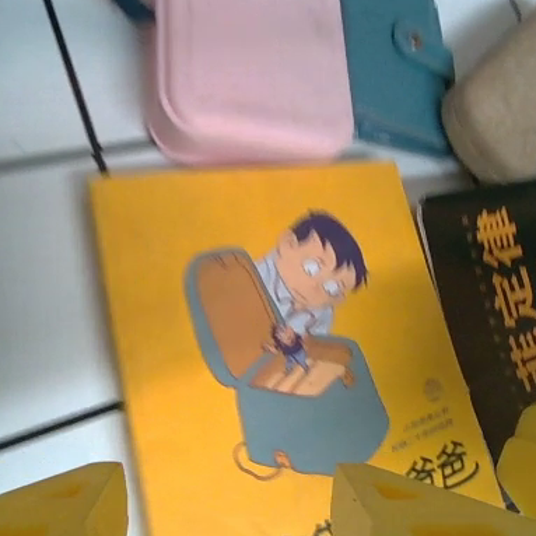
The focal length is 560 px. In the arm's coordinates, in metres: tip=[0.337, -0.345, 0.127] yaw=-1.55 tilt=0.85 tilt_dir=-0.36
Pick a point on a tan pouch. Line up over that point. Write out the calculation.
Tan pouch: at (508, 115)
Going straight down, the gripper lands at: (106, 475)
Offset right in the image ~ 0.184 m
Offset up in the image ~ 0.168 m
Image right, in the arm's axes = (cos(yaw), sin(yaw)) = (cos(-1.55), sin(-1.55)) = (0.021, -1.000)
Image up, in the arm's axes = (-sin(yaw), cos(yaw)) = (1.000, 0.021)
Move = offset right * image right + offset up * image up = 0.184 * (0.021, -1.000) + 0.168 * (1.000, 0.021) = (0.172, -0.180) m
Goal = tip + move = (0.337, -0.345) + (0.172, -0.180) = (0.509, -0.525) m
Distance to move = sqrt(0.172**2 + (-0.180)**2) = 0.249 m
Lined up before the move (within 0.02 m)? 0.249 >= 0.02, so no
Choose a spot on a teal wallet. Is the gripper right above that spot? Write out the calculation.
Teal wallet: at (399, 56)
Going straight down, the gripper lands at: (106, 475)
Offset right in the image ~ 0.136 m
Offset up in the image ~ 0.204 m
Image right, in the arm's axes = (cos(yaw), sin(yaw)) = (cos(-1.55), sin(-1.55)) = (0.021, -1.000)
Image up, in the arm's axes = (-sin(yaw), cos(yaw)) = (1.000, 0.021)
Move = offset right * image right + offset up * image up = 0.136 * (0.021, -1.000) + 0.204 * (1.000, 0.021) = (0.207, -0.132) m
Goal = tip + move = (0.337, -0.345) + (0.207, -0.132) = (0.544, -0.477) m
Distance to move = sqrt(0.207**2 + (-0.132)**2) = 0.246 m
Lined up (within 0.02 m)? 0.246 >= 0.02, so no
